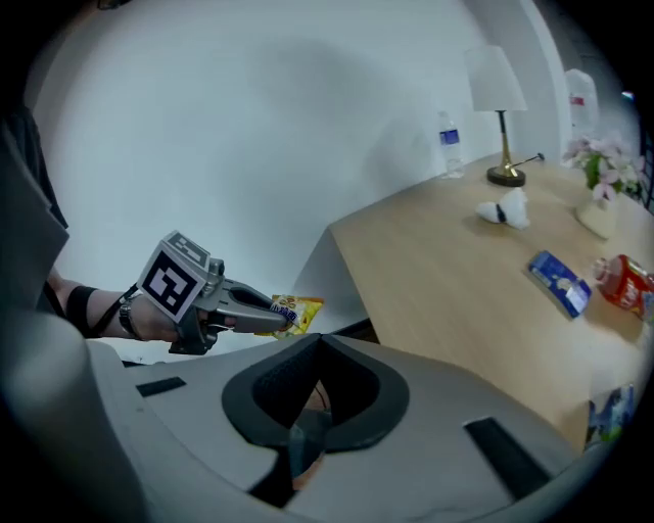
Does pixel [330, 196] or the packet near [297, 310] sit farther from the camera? pixel [330, 196]
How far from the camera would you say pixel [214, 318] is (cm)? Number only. 16.6
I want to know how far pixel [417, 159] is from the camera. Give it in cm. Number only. 43.7
